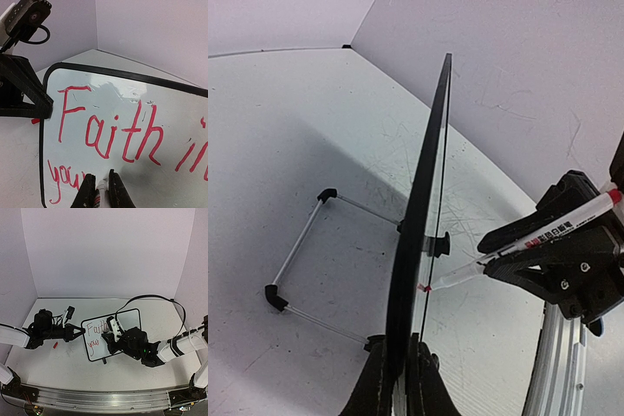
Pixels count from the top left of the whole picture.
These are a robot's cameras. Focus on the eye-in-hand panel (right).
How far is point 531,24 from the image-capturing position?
54.2cm

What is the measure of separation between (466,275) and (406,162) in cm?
33.8

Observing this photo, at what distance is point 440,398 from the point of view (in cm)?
6.1

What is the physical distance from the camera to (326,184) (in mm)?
356

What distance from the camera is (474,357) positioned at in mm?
308

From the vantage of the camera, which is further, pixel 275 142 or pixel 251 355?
pixel 275 142

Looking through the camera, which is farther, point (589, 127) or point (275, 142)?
point (589, 127)

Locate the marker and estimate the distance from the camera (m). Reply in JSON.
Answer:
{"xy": [548, 230], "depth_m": 0.163}

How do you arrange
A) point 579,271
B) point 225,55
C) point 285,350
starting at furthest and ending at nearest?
point 225,55
point 285,350
point 579,271

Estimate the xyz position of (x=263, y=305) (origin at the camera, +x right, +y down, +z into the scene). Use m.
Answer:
(-0.131, 0.085, 0.223)

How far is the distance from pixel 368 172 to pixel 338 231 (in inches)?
4.84

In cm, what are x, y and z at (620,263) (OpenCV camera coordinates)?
(13.9, 3.7, 16.4)

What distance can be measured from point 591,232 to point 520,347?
264 millimetres

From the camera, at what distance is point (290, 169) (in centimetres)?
33.9

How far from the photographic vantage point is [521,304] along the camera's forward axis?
0.416 metres

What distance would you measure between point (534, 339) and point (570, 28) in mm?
624

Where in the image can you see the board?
(425,191)

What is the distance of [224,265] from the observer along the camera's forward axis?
0.221 m

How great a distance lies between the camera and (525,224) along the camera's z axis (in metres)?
0.178
